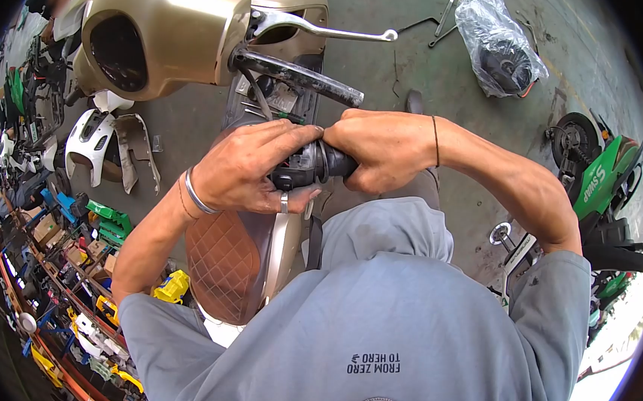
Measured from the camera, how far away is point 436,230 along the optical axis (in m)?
0.451

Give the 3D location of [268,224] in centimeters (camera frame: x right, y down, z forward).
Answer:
(-16.2, 7.2, 69.8)

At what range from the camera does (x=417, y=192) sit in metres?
0.536

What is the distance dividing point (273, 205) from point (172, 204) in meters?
0.115

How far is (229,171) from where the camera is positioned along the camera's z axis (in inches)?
6.97

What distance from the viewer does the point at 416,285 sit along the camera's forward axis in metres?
0.246

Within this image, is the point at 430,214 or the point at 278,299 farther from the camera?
the point at 430,214

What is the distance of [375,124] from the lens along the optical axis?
0.608 ft

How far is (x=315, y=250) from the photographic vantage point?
0.483m

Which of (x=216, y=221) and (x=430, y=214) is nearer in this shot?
(x=430, y=214)

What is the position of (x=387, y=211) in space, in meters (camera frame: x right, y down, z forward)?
(0.141, 0.024, 0.480)

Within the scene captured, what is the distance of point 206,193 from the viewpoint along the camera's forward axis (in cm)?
19.9

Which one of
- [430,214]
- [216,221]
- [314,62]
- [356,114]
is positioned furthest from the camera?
[314,62]

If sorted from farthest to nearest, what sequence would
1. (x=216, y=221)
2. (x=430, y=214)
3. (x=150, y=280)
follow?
(x=216, y=221), (x=430, y=214), (x=150, y=280)

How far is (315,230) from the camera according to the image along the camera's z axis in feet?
1.677

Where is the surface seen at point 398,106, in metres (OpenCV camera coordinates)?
(0.411, -0.505, 1.112)

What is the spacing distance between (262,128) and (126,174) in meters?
2.017

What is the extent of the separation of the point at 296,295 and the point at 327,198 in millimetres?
406

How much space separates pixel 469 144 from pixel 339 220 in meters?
0.380

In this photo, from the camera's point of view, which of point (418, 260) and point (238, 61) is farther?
point (418, 260)

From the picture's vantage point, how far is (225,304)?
2.445 feet

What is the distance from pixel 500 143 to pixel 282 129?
1470 millimetres

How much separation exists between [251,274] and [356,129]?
65.8 centimetres
